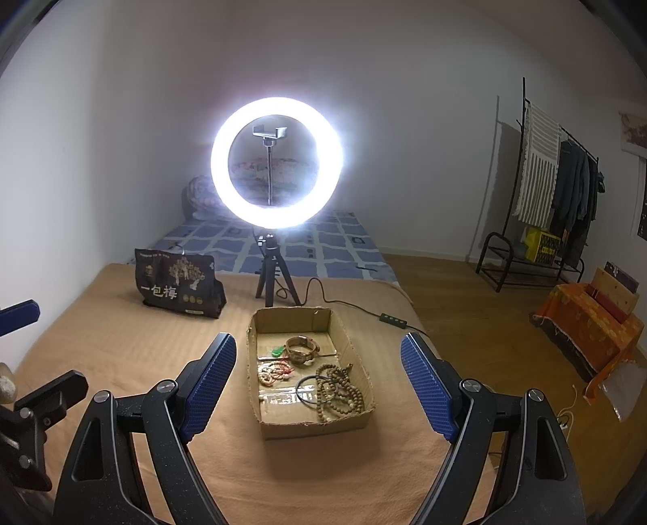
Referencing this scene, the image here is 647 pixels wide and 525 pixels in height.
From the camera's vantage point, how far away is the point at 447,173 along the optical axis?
5.398 feet

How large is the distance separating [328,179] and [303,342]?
31.7 cm

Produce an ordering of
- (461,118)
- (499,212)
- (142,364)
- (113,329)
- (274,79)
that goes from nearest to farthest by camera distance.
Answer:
(142,364), (113,329), (274,79), (461,118), (499,212)

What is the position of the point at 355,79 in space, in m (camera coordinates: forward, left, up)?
(1.333, -0.254, 1.295)

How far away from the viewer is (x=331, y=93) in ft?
4.51

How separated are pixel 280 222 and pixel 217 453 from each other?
42.6cm

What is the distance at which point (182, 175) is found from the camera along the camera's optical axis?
1.11 meters

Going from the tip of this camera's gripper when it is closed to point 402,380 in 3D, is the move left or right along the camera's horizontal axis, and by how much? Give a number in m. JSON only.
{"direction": "right", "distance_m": 0.162}

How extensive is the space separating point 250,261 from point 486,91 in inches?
87.84

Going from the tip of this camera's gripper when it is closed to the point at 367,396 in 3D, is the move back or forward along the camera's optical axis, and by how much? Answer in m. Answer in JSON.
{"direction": "forward", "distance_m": 0.208}

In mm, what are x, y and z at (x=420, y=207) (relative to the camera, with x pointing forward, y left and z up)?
(1771, -789, 473)

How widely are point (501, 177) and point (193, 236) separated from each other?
2357mm

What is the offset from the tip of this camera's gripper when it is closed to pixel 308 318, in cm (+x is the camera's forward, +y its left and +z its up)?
(38.9, 2.1, -6.8)

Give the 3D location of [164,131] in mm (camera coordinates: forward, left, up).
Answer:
(844, 695, 620)

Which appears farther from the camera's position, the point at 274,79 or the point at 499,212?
the point at 499,212

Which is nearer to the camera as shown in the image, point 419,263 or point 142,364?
point 142,364

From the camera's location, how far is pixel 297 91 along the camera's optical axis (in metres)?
1.36

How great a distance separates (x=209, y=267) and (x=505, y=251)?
2.04 metres

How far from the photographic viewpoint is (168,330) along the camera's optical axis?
471 millimetres

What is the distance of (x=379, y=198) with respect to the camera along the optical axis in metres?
1.73

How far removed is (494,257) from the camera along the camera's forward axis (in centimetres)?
195.0

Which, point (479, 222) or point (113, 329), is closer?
point (113, 329)

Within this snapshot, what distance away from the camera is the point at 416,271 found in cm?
169.2

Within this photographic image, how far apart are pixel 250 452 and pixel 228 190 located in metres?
0.47

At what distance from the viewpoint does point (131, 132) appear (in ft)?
2.03

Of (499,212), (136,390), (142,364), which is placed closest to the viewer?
(136,390)

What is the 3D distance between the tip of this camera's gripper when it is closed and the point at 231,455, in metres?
0.29
